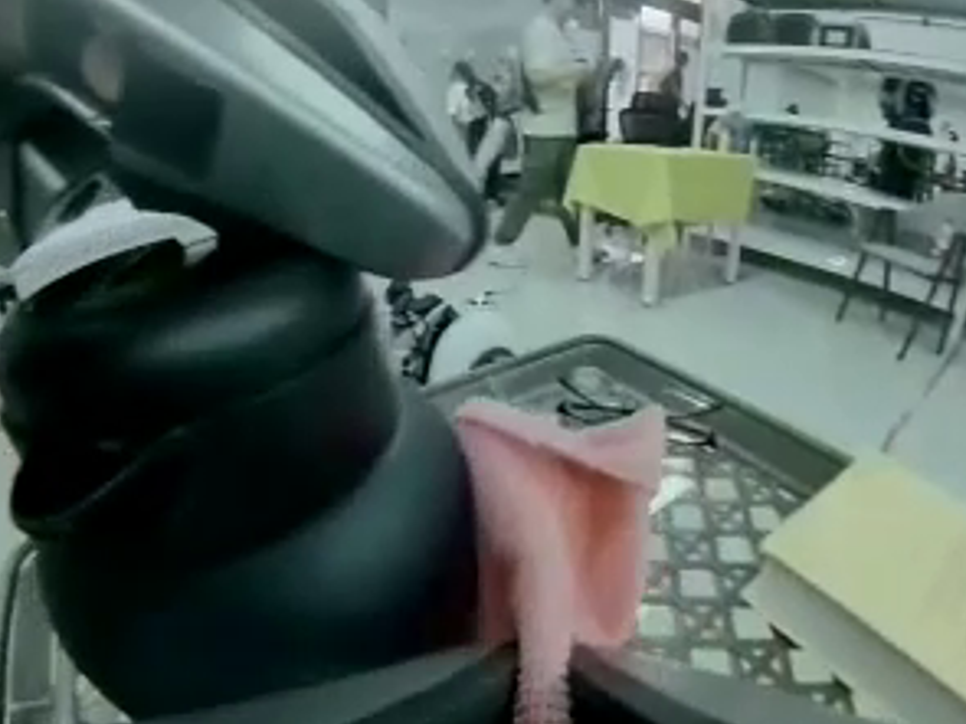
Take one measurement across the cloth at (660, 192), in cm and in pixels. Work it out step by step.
True size ≈ 42.9 cm
Opposite edges: (658, 244), (663, 149)
Size in the image = sqrt((663 - 658)^2 + (244 - 149)^2) = 95 px
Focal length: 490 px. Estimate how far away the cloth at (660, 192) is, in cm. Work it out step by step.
Distance = focal length * true size / size in the image = 490 * 42.9 / 95 = 221.3 cm
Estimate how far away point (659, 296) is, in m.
2.58
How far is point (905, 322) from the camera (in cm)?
237.9
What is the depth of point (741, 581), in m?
0.30
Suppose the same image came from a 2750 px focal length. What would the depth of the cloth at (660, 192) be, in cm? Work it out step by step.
Distance = focal length * true size / size in the image = 2750 * 42.9 / 95 = 1241.8 cm
